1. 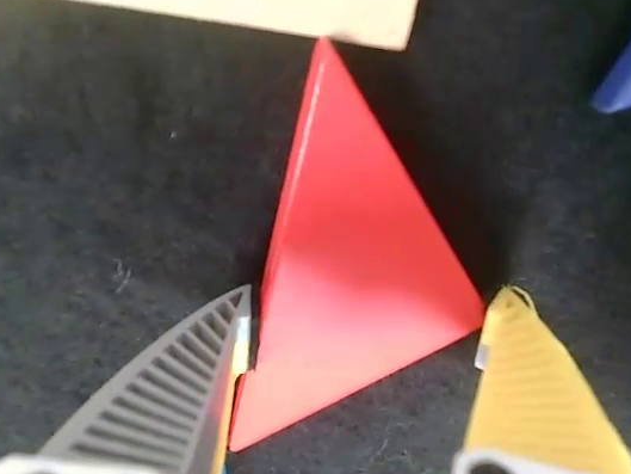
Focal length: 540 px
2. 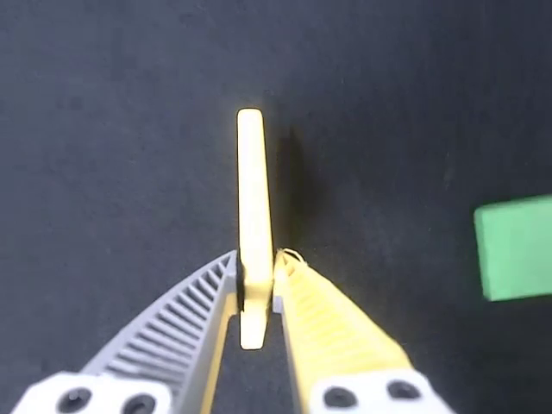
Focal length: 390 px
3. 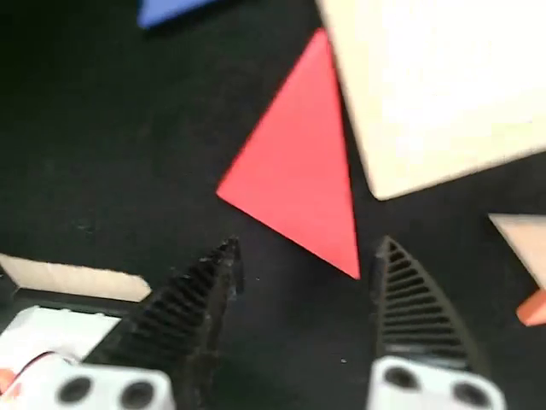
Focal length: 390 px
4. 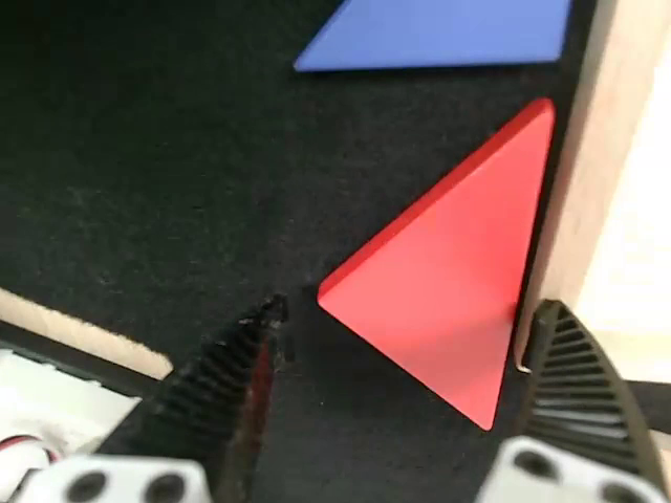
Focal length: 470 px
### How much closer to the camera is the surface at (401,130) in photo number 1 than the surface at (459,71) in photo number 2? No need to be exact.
3 centimeters.

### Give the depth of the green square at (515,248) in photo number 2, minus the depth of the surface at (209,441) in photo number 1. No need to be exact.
5 centimeters.

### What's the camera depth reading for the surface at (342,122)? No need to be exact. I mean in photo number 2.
15 centimeters.

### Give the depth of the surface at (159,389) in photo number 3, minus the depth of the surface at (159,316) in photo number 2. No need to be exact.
-2 centimeters.

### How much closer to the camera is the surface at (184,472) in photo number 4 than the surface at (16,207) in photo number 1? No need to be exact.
4 centimeters.

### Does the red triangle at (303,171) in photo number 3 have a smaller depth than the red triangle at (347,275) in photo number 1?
No.

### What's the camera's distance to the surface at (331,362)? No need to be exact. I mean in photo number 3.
19 centimeters.

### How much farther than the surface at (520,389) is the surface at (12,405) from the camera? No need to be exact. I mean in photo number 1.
5 centimeters.

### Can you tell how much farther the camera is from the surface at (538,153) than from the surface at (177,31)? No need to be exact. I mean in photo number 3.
2 centimeters.

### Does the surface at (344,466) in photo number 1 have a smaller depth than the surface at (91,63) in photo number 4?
No.

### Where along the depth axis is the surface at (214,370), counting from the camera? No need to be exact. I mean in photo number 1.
10 centimeters.

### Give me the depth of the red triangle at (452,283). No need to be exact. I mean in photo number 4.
12 centimeters.

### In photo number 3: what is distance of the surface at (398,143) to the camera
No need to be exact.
15 centimeters.

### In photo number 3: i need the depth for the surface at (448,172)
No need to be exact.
15 centimeters.

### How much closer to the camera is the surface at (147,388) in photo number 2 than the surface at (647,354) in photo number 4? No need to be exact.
5 centimeters.

